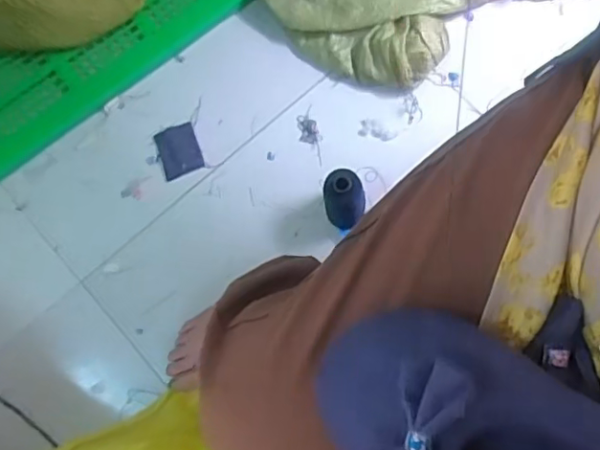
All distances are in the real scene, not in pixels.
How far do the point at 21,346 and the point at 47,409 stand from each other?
96 millimetres

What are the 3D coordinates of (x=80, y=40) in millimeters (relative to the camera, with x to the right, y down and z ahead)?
(-325, -276, 908)

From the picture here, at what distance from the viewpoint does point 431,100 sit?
0.874 m

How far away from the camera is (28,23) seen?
88.0 cm

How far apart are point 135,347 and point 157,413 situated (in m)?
0.108

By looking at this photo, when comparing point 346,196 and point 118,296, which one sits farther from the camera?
point 118,296

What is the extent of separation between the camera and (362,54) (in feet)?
2.880

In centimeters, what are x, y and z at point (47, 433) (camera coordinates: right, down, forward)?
(-33.9, 28.2, 81.4)

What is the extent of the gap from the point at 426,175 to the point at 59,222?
2.202 ft

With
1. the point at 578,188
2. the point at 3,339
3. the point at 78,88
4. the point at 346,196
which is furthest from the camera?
the point at 78,88

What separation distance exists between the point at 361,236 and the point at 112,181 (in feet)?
2.039

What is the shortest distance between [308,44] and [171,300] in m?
0.439

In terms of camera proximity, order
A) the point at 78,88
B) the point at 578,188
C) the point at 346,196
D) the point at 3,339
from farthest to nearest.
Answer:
1. the point at 78,88
2. the point at 3,339
3. the point at 346,196
4. the point at 578,188

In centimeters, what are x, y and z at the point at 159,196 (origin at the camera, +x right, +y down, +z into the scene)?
(-20.8, -4.2, 88.9)

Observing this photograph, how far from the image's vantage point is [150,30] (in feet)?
3.119

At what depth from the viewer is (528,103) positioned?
1.202ft

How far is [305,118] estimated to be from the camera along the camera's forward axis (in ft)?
2.931

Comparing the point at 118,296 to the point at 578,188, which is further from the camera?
the point at 118,296

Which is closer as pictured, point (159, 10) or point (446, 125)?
point (446, 125)

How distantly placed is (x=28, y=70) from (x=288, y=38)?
0.401 metres

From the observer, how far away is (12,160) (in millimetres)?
916

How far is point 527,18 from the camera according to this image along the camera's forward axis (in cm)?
89.4

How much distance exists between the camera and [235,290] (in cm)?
43.5
